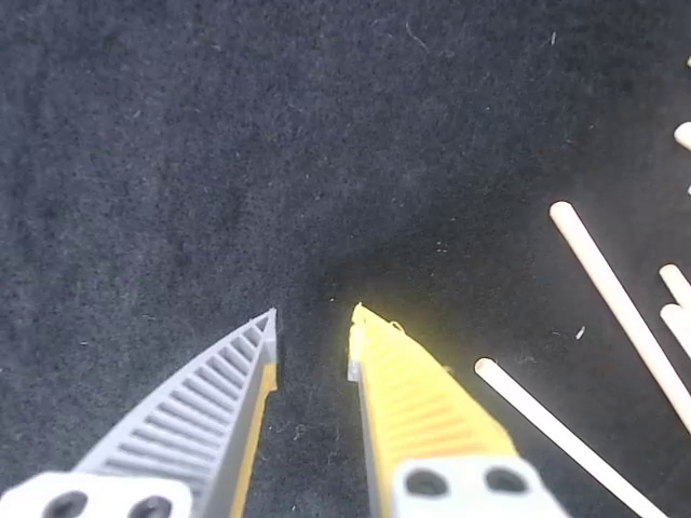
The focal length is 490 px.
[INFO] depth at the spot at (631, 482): 15 cm
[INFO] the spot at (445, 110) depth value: 13 cm
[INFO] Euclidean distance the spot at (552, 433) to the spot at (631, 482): 3 cm
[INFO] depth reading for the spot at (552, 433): 15 cm
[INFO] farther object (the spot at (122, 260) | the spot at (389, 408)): The spot at (122, 260)
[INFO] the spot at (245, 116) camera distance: 12 cm
